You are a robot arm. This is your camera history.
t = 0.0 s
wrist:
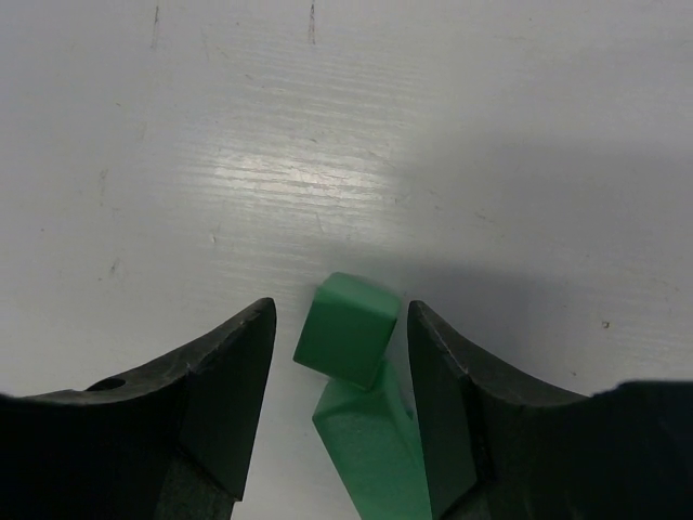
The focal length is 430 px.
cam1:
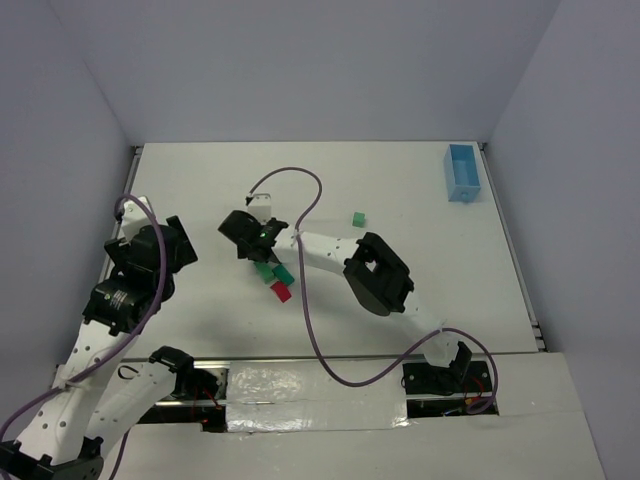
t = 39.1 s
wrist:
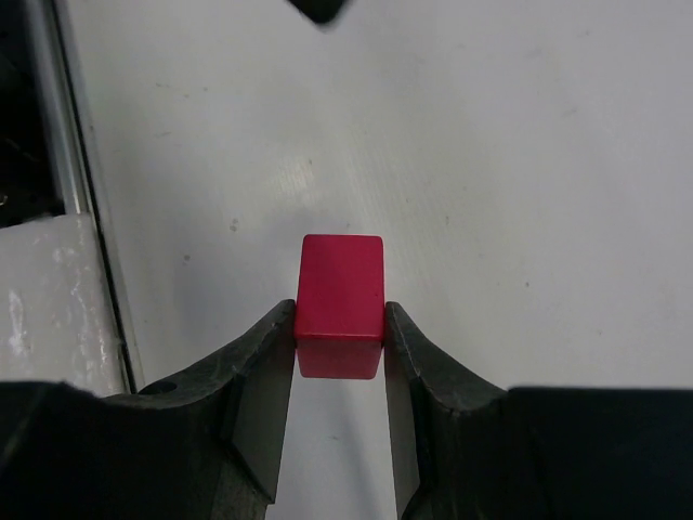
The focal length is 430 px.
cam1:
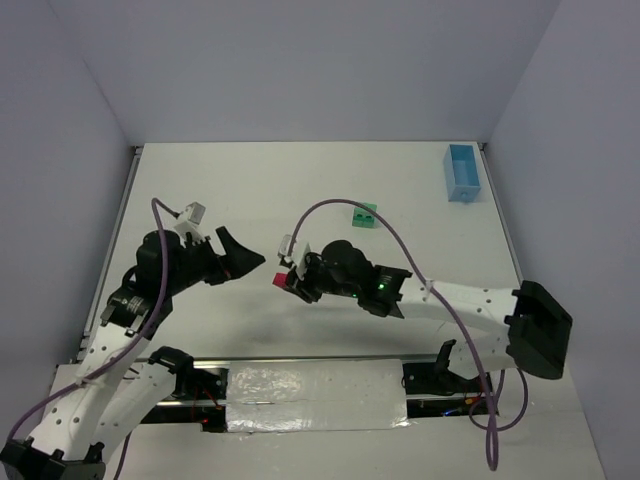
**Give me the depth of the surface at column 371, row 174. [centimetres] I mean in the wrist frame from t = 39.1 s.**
33.0 centimetres

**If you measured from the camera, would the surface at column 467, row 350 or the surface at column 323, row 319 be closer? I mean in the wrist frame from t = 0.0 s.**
the surface at column 467, row 350

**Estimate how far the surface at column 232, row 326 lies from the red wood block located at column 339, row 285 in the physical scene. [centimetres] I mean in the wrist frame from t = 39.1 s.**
17.2 centimetres

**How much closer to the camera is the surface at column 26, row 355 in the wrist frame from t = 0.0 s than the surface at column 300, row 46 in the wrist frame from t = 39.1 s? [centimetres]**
15.7 centimetres

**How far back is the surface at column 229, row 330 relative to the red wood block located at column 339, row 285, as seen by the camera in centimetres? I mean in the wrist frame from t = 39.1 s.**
14.7 centimetres

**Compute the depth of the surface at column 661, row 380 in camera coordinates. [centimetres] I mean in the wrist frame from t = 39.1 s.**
31.0 centimetres

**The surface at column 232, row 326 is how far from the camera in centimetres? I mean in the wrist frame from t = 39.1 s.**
29.2 centimetres

